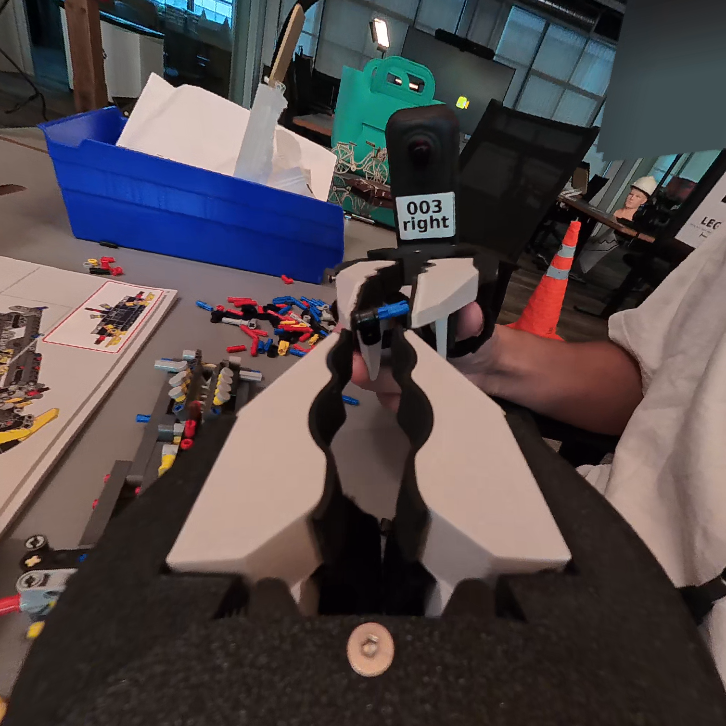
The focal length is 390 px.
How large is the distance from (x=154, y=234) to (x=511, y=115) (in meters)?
1.24

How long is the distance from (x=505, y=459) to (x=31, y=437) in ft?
0.84

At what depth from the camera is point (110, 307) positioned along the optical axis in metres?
0.34

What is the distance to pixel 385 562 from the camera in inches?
8.40

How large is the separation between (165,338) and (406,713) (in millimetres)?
338

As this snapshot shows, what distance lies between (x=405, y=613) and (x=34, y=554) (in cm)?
16.4

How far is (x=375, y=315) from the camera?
0.14m

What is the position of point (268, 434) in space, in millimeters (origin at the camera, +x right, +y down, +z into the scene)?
(-22, 17, 90)

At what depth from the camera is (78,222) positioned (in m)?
0.42

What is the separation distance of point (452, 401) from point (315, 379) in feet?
0.12

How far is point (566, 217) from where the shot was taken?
4.20 meters

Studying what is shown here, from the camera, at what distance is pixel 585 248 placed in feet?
13.08

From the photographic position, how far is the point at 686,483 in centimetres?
23.5

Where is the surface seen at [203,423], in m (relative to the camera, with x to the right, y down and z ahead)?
(-0.093, 0.037, 0.231)

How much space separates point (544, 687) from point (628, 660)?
0.58 inches

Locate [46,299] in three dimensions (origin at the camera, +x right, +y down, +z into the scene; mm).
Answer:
(-254, -50, 327)

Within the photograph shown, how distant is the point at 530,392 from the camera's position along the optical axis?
13.51 inches

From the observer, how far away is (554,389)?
1.120 ft
